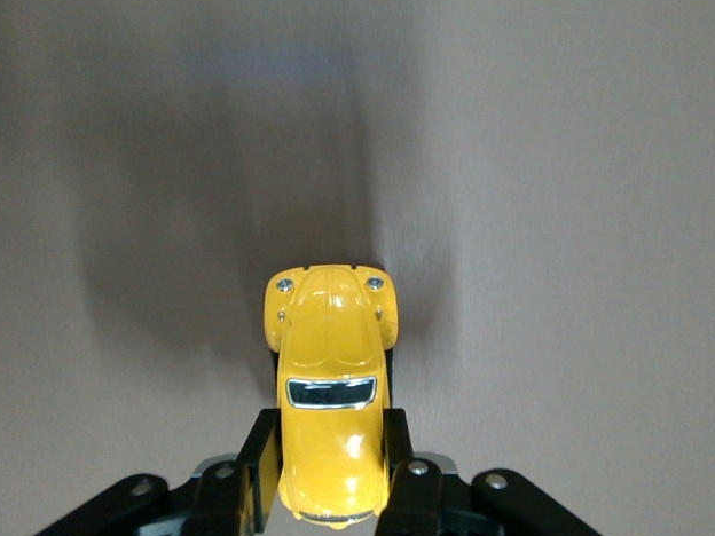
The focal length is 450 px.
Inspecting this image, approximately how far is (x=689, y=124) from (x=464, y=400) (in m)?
0.126

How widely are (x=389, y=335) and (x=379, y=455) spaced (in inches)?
1.49

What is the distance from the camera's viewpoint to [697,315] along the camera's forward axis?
0.166m

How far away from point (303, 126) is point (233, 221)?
0.133 feet

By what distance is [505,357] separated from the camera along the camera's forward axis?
167 millimetres

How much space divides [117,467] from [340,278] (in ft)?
0.384

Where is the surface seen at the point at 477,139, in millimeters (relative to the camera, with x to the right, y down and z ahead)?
(41, -44, 150)

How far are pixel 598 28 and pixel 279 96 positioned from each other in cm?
10.7

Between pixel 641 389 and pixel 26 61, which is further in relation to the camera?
pixel 641 389

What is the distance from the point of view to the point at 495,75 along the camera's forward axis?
14.6 centimetres

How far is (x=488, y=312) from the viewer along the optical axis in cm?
16.3

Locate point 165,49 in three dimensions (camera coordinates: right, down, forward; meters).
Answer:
(-0.061, -0.069, 0.140)

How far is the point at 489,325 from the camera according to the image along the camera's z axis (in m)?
0.164

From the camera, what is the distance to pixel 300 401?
13.4 cm

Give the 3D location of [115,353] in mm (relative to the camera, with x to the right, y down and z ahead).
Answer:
(-88, 31, 161)

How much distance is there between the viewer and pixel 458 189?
0.503ft

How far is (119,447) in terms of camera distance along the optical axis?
0.168 m

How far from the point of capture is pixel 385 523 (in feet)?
0.288

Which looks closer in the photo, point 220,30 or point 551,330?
point 220,30

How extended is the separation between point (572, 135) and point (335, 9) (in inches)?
3.52
